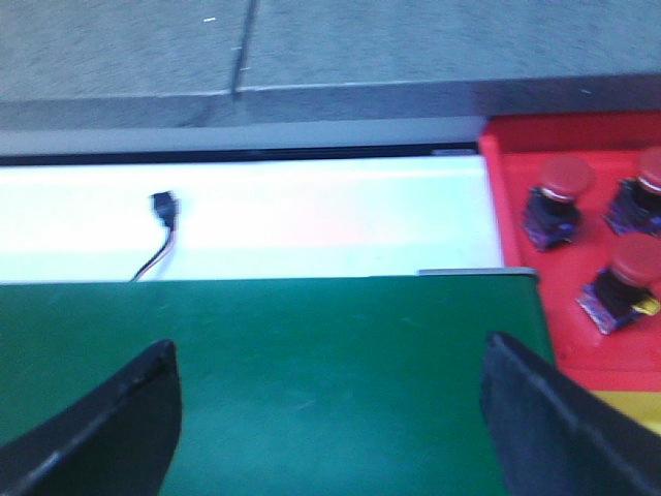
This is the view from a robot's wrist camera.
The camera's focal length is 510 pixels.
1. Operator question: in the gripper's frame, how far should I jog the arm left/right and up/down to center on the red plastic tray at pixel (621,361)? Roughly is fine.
right by 20 cm, down by 14 cm
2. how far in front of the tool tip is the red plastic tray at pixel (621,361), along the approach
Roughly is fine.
21 cm
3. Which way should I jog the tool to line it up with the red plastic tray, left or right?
right
